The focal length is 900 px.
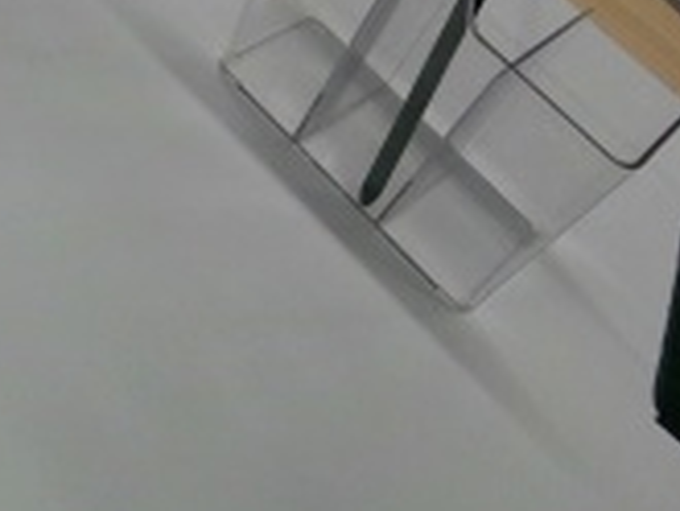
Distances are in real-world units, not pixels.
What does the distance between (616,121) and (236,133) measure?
12.3 centimetres

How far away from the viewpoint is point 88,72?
297 mm

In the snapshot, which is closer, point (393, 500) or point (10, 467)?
point (10, 467)

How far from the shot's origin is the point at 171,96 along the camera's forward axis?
0.307 m

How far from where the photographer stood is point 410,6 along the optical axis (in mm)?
257

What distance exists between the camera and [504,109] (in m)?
0.255

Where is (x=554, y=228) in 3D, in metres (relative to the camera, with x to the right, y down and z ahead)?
(0.060, -0.008, 0.267)

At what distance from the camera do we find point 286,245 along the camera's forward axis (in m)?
0.295

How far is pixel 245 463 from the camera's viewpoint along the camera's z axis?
0.250m

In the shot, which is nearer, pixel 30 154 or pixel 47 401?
pixel 47 401

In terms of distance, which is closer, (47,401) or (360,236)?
(47,401)

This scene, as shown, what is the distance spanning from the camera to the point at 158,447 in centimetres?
24.1

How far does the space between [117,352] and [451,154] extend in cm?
11.5

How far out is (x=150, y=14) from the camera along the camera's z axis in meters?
0.324

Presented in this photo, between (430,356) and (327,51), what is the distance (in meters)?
0.103

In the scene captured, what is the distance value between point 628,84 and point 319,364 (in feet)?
0.420

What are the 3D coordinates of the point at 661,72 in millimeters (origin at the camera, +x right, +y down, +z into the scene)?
(94, -55, 280)

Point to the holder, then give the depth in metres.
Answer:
(554, 121), 0.248 metres
